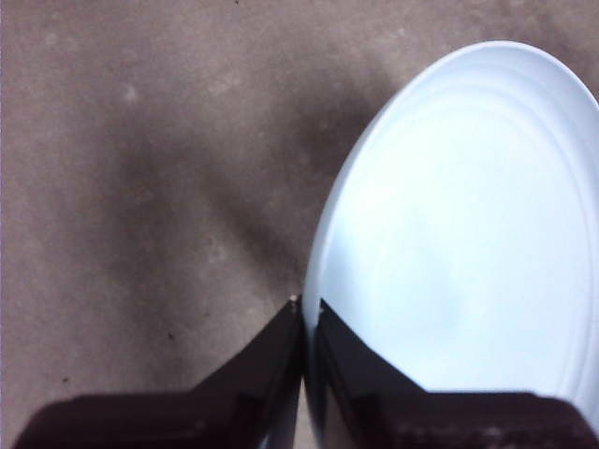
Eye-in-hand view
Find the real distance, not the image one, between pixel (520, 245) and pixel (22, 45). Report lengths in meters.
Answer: Roughly 0.403 meters.
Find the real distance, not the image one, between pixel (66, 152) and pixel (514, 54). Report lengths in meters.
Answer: Roughly 0.318 meters.
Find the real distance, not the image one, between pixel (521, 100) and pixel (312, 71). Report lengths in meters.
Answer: Roughly 0.241 meters.
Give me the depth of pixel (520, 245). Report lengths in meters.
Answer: Its depth is about 0.196 meters.
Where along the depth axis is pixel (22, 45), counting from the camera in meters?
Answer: Roughly 0.354 meters.
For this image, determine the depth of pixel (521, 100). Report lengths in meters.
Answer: Looks like 0.183 meters.
